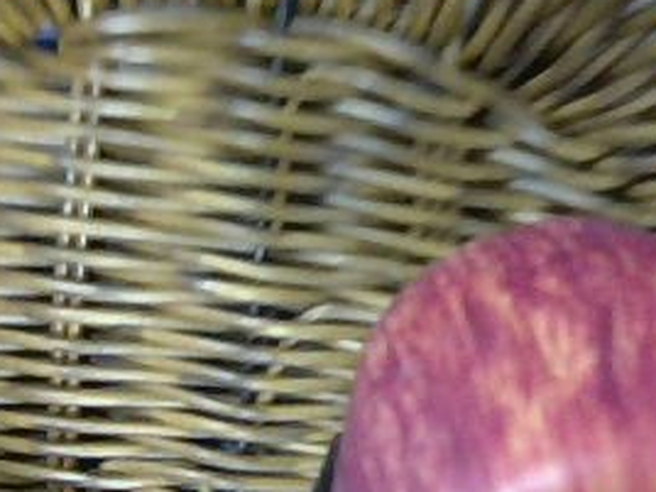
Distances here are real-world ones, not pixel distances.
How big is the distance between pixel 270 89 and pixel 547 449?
0.329 ft

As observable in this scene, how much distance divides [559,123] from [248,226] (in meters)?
0.056

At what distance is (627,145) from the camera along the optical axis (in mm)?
183

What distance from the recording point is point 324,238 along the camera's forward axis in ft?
0.653

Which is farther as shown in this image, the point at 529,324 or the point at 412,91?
the point at 412,91

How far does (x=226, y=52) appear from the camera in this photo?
0.187 m

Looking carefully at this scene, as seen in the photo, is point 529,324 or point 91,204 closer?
point 529,324

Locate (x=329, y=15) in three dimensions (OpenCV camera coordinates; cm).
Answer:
(0.0, -3.7, 18.3)

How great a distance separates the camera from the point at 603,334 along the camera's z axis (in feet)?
0.354

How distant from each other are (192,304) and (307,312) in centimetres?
2.0

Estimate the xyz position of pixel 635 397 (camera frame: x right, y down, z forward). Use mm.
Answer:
(28, 14, 104)

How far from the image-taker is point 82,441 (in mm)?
220

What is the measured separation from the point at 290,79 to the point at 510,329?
0.287ft

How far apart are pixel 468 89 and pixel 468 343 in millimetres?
81

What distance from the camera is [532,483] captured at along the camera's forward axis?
10.3 centimetres

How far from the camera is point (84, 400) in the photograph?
0.707ft

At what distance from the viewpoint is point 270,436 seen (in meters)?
0.214

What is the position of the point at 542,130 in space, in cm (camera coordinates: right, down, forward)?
(3.5, -1.9, 18.7)

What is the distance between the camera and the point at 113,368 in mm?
214

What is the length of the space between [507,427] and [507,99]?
0.091 meters
